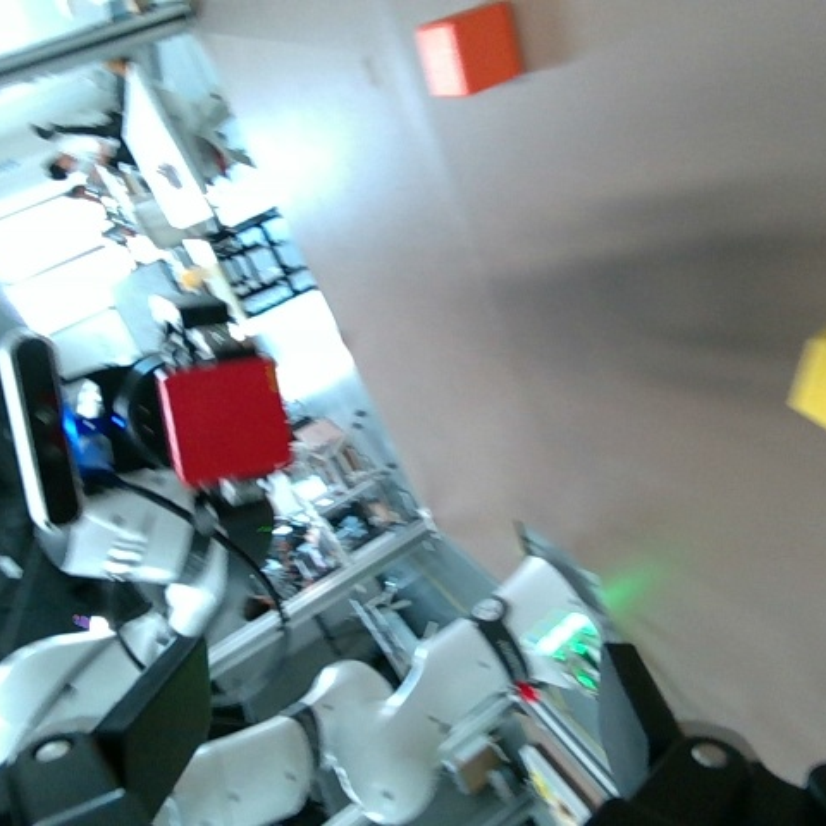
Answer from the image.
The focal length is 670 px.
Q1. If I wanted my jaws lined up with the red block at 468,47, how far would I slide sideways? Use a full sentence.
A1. The lateral move that lines the hand up with the red block at 468,47 is 2.3 centimeters right.

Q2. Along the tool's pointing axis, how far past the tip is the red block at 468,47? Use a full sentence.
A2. The axial distance from the jaws to the red block at 468,47 is 32.6 centimeters.

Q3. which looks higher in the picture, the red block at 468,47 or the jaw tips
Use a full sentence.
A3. The red block at 468,47 is higher in the picture.

